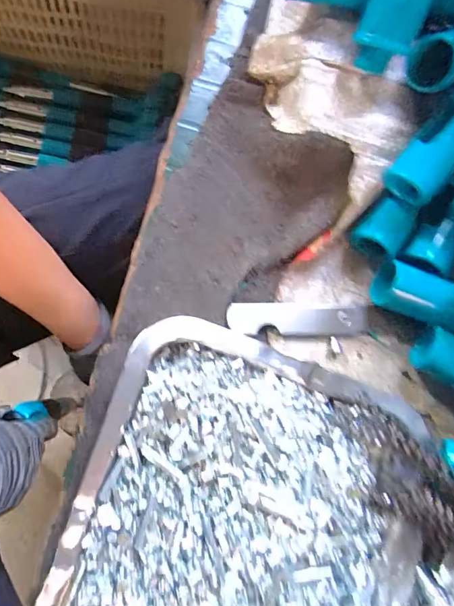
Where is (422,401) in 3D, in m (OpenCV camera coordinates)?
(0.121, 0.061, 0.298)

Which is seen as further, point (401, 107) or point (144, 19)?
point (144, 19)

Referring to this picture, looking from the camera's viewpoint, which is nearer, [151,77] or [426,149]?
[426,149]

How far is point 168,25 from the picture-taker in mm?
682

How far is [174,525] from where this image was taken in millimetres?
229

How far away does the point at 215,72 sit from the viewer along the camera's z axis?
304 mm

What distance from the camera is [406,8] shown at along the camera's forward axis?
0.809ft

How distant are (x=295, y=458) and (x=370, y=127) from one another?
8.06 inches

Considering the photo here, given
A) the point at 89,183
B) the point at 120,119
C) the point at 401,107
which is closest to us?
the point at 401,107

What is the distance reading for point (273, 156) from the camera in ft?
0.941

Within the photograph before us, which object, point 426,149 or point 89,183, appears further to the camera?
point 89,183

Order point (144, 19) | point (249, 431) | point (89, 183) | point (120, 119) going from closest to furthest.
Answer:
point (249, 431)
point (89, 183)
point (144, 19)
point (120, 119)

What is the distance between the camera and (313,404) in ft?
0.855

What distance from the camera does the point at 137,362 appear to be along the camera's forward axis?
0.801 feet

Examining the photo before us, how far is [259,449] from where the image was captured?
24.9 centimetres

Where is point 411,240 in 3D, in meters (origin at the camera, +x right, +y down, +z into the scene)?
(0.116, -0.042, 0.292)

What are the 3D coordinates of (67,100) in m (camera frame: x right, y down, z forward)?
(-0.315, -0.400, 0.763)

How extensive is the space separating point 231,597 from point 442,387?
0.595ft

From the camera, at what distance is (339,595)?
9.63 inches

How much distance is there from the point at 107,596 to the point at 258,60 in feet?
1.121

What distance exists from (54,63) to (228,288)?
0.781 meters

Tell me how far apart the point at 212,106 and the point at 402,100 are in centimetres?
12.3

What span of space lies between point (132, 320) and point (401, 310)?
17.3cm
